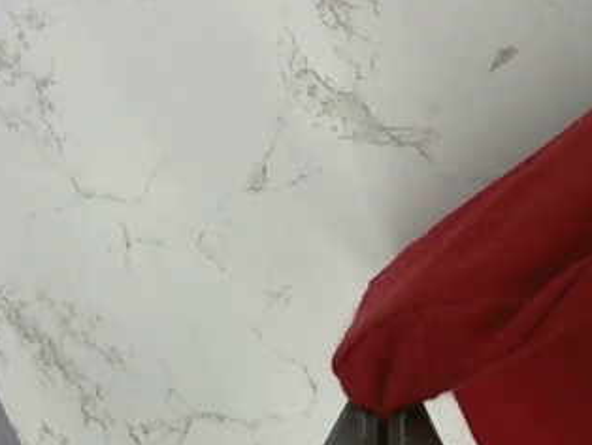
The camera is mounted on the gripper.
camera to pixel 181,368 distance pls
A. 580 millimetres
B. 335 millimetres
B
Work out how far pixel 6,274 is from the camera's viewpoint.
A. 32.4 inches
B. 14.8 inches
B
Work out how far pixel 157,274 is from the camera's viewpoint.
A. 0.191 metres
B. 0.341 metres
B
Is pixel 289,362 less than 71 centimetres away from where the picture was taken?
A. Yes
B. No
A
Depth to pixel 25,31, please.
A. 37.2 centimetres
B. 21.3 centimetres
A
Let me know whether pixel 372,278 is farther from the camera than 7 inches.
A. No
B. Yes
B
